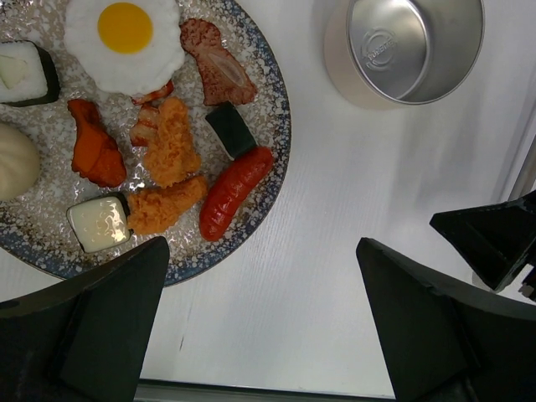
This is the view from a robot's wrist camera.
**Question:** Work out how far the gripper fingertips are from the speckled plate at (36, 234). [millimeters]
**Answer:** 229 mm

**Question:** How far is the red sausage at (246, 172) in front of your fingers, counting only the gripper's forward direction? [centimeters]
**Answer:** 11 cm

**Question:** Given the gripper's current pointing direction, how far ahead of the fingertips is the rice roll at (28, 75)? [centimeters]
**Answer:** 14 cm

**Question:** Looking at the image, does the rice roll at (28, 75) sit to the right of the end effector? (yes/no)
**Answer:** No

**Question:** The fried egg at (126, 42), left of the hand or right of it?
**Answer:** Left

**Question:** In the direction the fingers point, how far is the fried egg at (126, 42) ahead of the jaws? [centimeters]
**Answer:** 17 cm

